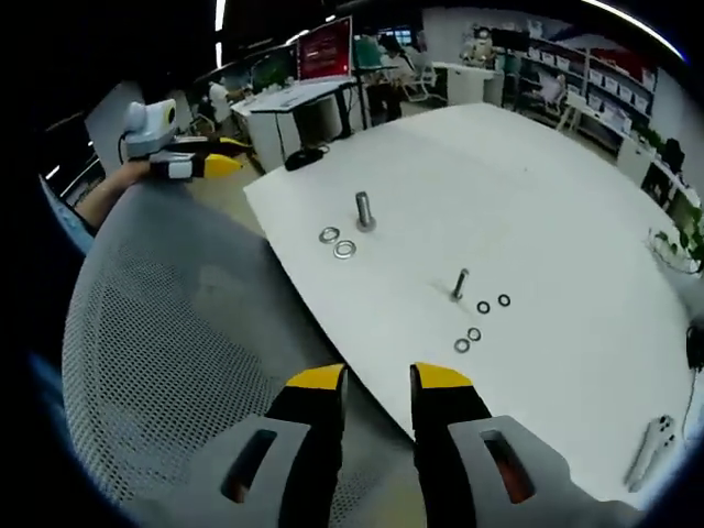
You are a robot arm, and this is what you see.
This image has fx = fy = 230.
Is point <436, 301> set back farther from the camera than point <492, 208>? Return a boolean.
false
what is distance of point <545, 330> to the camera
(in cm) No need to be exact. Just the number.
24
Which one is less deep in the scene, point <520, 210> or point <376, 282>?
point <376, 282>
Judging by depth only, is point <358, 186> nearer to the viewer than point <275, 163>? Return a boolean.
true
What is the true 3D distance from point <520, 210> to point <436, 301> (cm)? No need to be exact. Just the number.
28
